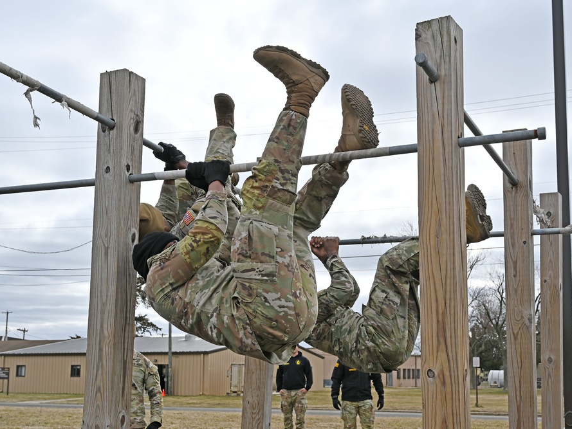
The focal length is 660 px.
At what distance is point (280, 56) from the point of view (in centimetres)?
302

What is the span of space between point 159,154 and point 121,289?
39.9 inches

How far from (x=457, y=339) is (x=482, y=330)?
38.0 m

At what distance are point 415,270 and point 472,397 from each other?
2609cm

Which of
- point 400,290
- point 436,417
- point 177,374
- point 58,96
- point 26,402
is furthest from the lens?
point 177,374

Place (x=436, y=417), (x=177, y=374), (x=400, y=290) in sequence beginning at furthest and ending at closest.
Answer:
(x=177, y=374) > (x=400, y=290) > (x=436, y=417)

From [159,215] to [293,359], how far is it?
669 cm

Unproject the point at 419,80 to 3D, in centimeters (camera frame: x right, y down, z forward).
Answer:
(55, -55, 270)

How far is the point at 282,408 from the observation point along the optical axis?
10418mm

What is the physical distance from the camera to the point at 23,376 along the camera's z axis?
33753 mm

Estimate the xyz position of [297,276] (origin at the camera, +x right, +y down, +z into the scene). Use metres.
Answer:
(0.05, 0.29, 3.07)

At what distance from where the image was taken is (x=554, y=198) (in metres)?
5.40

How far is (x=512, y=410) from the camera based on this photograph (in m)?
4.26

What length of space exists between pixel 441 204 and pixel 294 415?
1585 cm

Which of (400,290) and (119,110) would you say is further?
(400,290)

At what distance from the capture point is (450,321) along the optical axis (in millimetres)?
2466

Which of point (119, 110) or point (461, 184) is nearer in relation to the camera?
point (461, 184)

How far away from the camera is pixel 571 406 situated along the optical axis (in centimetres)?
592

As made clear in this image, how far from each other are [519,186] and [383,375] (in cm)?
5043

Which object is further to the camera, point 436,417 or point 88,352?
point 88,352

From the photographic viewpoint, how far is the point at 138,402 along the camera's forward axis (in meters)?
6.71

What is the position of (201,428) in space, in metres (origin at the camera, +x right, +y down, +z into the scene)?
(-1.65, 4.18, 12.99)

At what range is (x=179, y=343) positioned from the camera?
1299 inches
